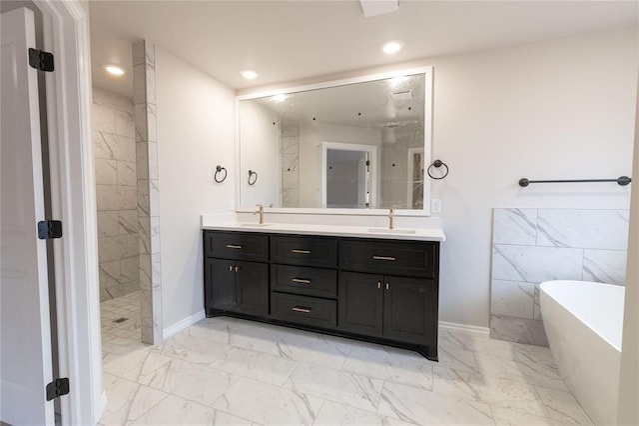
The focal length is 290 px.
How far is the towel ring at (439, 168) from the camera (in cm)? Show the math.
Endpoints: (427, 170), (449, 170)
Actual size ~ 19.2 cm
Size in pixels = 449 - 427 = 22 px
Depth = focal length * actual size / size in pixels = 290 * 19.2 / 22 = 253.1 cm
